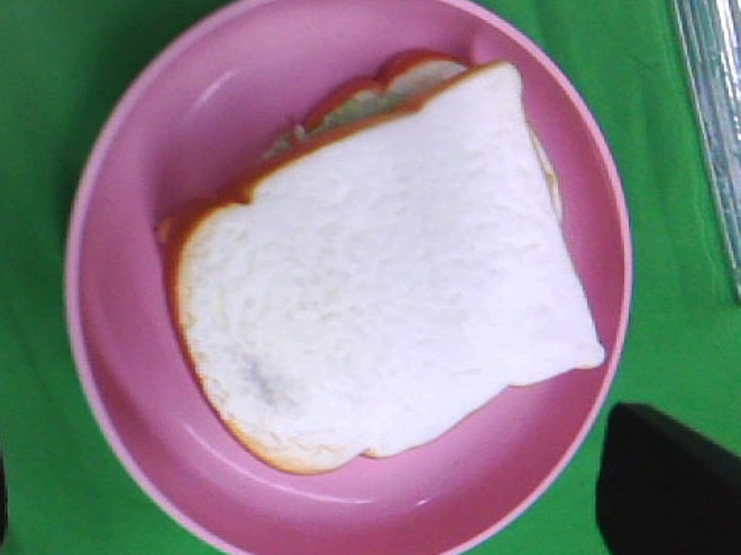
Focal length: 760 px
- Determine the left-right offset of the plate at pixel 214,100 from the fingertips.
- left: 3 cm
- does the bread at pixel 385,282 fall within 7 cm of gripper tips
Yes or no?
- no
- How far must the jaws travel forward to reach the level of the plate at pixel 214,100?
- 16 cm
